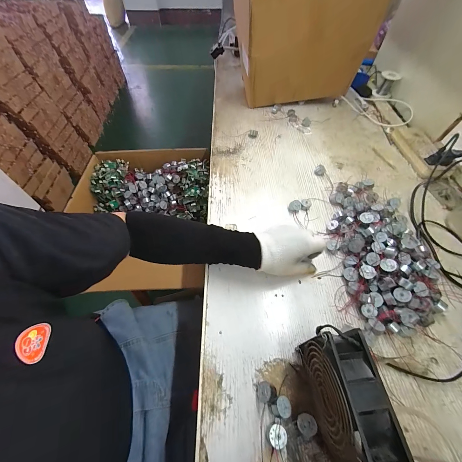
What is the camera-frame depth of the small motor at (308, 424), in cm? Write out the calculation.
Edge pixels: (307, 413), (307, 439)
Actual size across the line of sight ≈ 3.4 cm
Size in the image = 439 - 413 = 26 px
Focal length ≈ 220 px
Depth = focal length * actual size / size in the image = 220 * 3.4 / 26 = 28.8 cm
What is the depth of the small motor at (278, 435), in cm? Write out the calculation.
Edge pixels: (276, 423), (276, 450)
Actual size across the line of sight ≈ 3.5 cm
Size in the image = 450 - 423 = 27 px
Depth = focal length * actual size / size in the image = 220 * 3.5 / 27 = 28.5 cm
